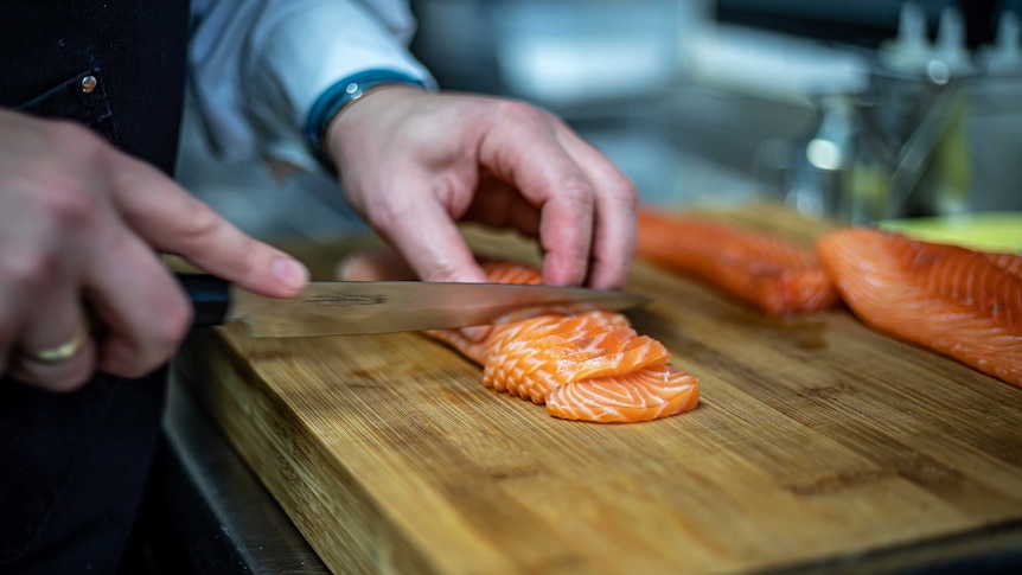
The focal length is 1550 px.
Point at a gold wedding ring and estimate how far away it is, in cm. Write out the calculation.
Pixel: (61, 350)
Endpoints: (33, 361), (88, 338)
Apparent size = √((88 − 33)² + (361 − 338)²) = 60 px
Physical size ≈ 2.2 cm
Distance from the camera = focal length × physical size ÷ apparent size = 1550 × 2.2 ÷ 60 = 56.8 cm
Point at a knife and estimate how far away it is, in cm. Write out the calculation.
Pixel: (389, 305)
Endpoints: (193, 305), (645, 301)
Apparent size = √((645 − 193)² + (305 − 301)²) = 452 px
Physical size ≈ 22.0 cm
Distance from the camera = focal length × physical size ÷ apparent size = 1550 × 22.0 ÷ 452 = 75.4 cm
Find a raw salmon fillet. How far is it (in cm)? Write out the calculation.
Pixel: (569, 358)
Endpoints: (342, 276), (694, 404)
Apparent size = √((694 − 342)² + (404 − 276)²) = 375 px
Physical size ≈ 18.0 cm
Distance from the camera = focal length × physical size ÷ apparent size = 1550 × 18.0 ÷ 375 = 74.4 cm
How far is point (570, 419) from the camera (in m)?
0.723
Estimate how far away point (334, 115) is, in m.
0.870
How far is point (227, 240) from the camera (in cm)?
60.6
